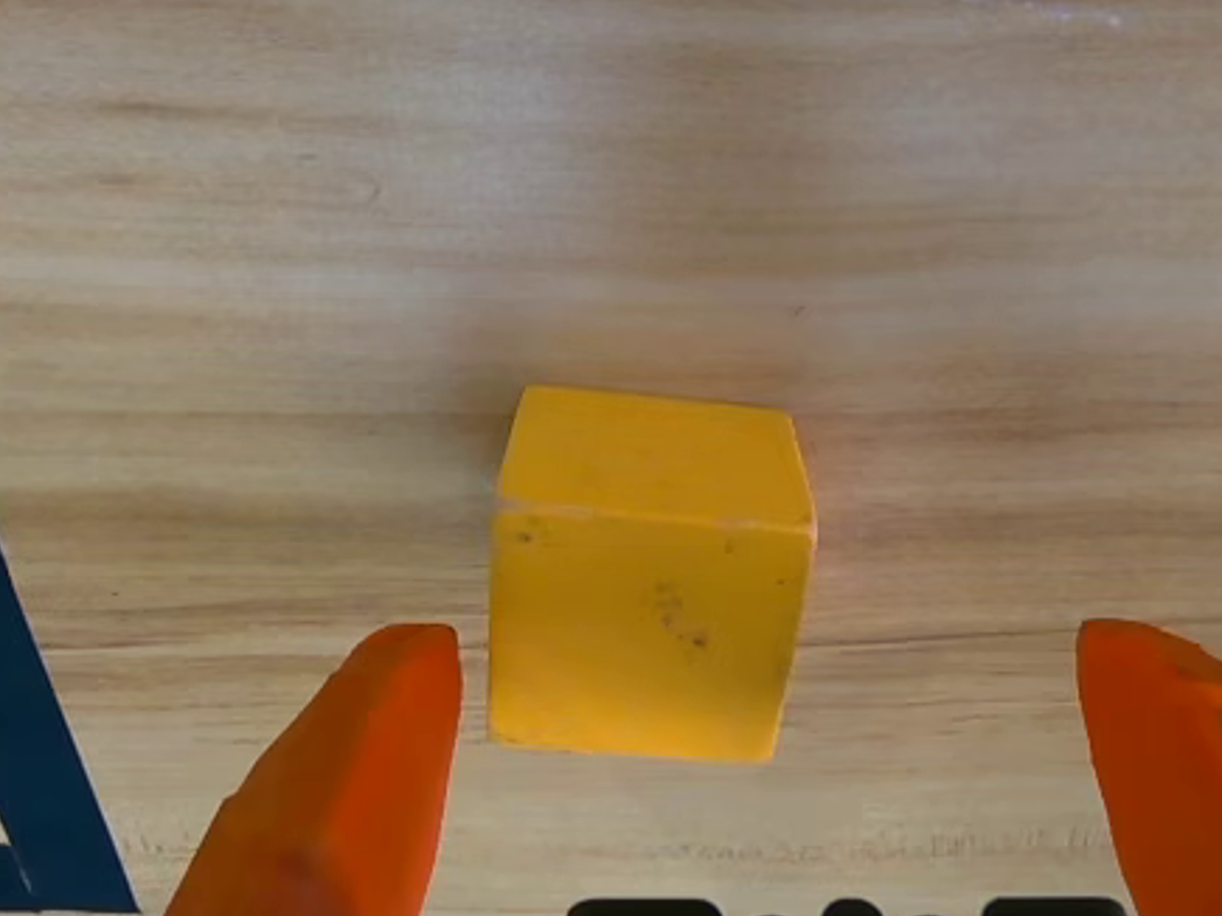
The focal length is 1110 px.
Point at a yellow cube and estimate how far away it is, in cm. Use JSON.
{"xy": [655, 518], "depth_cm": 13.4}
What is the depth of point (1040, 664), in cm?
20.0
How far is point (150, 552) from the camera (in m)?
0.179
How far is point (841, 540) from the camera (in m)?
0.184
